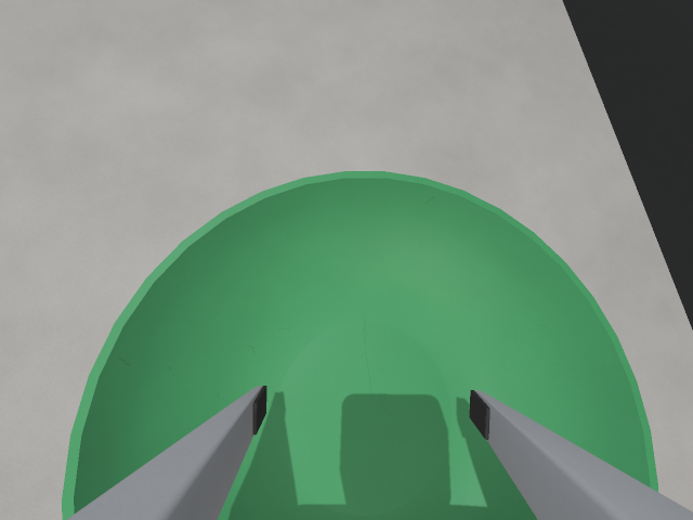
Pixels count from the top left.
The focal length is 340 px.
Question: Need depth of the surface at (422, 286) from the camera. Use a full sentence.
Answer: From where the picture was taken, the surface at (422, 286) is about 16.0 cm away.

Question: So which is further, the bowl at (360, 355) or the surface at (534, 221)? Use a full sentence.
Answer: Between the bowl at (360, 355) and the surface at (534, 221), the more distant from the lens is the surface at (534, 221).

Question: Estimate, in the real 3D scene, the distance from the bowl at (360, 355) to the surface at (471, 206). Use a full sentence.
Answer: The surface at (471, 206) lies at a distance from the bowl at (360, 355) of about 8.2 cm.

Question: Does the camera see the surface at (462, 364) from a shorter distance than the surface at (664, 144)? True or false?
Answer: true

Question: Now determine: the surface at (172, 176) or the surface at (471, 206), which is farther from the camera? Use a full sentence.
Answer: Between the surface at (172, 176) and the surface at (471, 206), the one lying at greater depth is the surface at (172, 176).

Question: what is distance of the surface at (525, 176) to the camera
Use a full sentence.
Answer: From the lens, the surface at (525, 176) is about 19.8 cm away.

